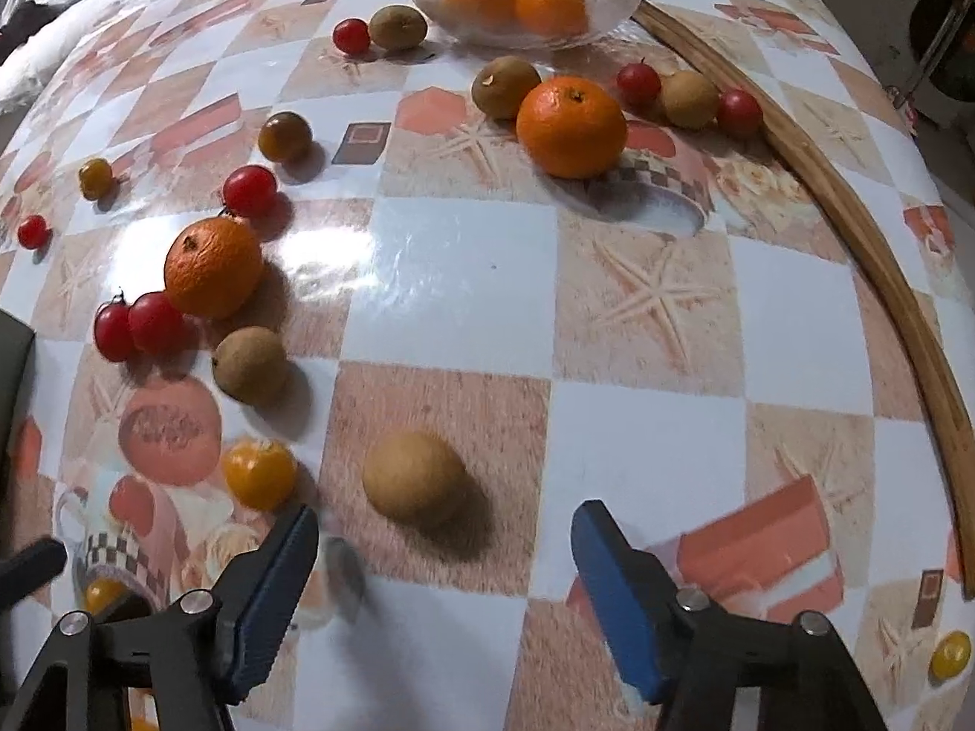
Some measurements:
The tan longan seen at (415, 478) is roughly 2.6 centimetres across.
